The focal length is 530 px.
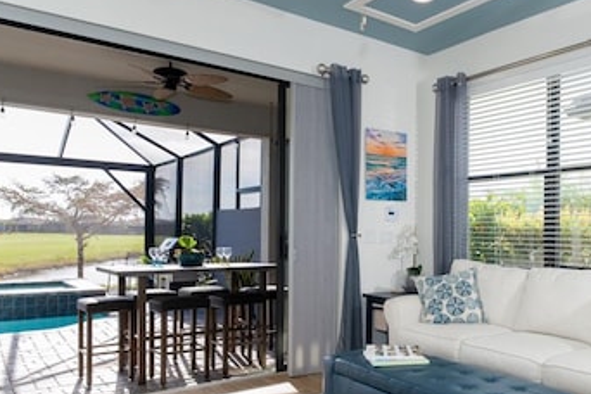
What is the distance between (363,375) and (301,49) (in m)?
2.85

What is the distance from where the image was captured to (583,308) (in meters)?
3.13

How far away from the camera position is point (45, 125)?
8.67 metres

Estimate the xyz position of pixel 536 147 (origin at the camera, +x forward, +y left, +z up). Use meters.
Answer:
(4.14, -1.97, 0.41)

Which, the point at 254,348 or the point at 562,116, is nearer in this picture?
the point at 562,116

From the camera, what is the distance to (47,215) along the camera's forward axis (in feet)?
32.6

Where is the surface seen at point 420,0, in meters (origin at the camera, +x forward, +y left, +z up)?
(4.07, -0.97, 1.48)

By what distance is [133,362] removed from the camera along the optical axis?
178 inches

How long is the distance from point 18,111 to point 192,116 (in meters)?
2.62

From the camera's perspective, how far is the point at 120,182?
1012 centimetres

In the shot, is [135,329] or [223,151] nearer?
[135,329]

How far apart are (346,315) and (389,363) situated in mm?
1768

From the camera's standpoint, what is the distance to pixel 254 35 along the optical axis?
14.5 ft

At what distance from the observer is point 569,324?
125 inches

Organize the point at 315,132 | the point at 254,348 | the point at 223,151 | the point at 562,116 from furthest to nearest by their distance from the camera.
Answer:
1. the point at 223,151
2. the point at 254,348
3. the point at 315,132
4. the point at 562,116

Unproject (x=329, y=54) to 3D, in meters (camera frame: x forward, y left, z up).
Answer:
(4.78, -0.32, 1.23)

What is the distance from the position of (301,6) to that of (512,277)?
2.68 meters

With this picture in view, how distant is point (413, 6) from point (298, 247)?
2.15m

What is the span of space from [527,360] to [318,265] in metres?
2.18

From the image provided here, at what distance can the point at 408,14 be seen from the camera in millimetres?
4375

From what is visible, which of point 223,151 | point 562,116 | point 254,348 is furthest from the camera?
point 223,151

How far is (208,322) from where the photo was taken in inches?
180

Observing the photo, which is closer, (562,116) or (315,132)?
(562,116)
